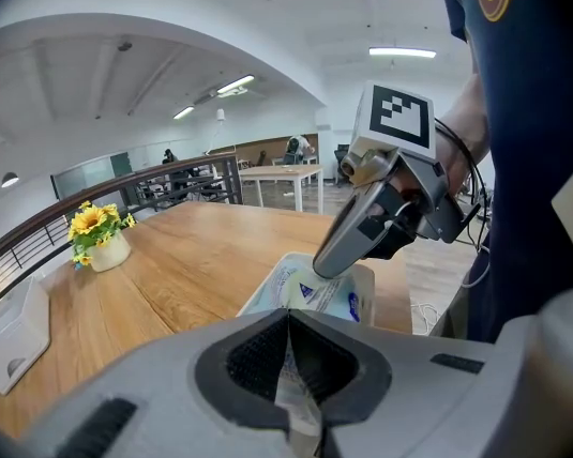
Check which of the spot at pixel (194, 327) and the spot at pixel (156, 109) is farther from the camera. The spot at pixel (156, 109).
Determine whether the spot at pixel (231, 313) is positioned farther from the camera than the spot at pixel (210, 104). No.
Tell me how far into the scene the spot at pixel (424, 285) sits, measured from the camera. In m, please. 1.02 m.
